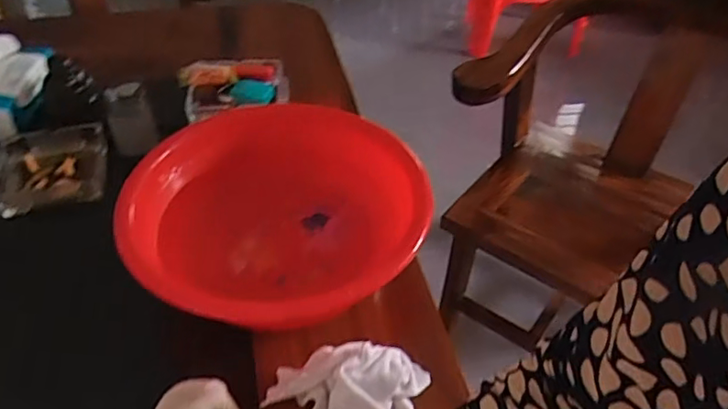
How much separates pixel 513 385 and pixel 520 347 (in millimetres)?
974

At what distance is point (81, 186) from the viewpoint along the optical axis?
0.703 meters

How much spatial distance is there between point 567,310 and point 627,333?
111.1cm

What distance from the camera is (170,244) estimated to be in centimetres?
58.4

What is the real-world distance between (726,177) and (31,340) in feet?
1.981

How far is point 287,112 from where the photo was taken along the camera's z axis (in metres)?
0.677

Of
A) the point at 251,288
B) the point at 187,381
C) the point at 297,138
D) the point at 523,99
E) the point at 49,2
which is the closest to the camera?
the point at 187,381

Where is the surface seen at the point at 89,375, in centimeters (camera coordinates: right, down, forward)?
(-27.8, 17.3, 59.9)

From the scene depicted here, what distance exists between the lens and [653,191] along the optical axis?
1.194 meters

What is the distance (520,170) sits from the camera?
1226mm

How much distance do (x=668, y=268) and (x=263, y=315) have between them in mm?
325

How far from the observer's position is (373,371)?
1.634ft

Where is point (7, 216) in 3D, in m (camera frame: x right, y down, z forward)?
(-0.412, 0.014, 0.683)

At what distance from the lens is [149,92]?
0.748m

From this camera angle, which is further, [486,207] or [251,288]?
[486,207]

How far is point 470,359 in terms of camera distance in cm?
129.3

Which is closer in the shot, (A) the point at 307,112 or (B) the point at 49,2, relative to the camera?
(A) the point at 307,112

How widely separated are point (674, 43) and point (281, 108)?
3.095 ft

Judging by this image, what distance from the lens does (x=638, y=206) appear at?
116.9cm

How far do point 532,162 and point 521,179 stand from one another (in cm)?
6.4

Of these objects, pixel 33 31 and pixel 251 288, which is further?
pixel 33 31

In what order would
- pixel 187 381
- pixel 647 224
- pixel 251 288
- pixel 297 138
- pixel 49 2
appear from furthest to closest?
pixel 49 2, pixel 647 224, pixel 297 138, pixel 251 288, pixel 187 381

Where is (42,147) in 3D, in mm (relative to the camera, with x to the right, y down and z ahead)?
(-409, -73, 750)
